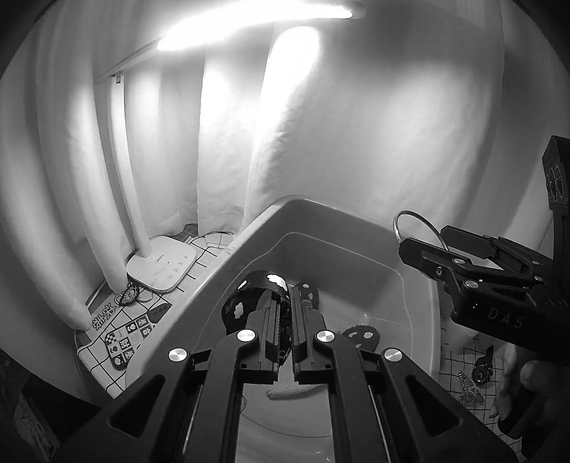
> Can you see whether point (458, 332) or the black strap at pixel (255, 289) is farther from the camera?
Point (458, 332).
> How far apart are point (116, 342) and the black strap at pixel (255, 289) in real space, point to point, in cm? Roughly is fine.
35 cm.
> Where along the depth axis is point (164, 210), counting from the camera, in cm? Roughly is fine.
43 cm.
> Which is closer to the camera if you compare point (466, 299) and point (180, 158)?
Point (466, 299).
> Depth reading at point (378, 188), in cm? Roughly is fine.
32 cm.
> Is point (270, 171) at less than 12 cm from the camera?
No.
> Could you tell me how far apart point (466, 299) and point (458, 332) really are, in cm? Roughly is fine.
41 cm.
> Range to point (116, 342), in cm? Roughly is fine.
26 cm.
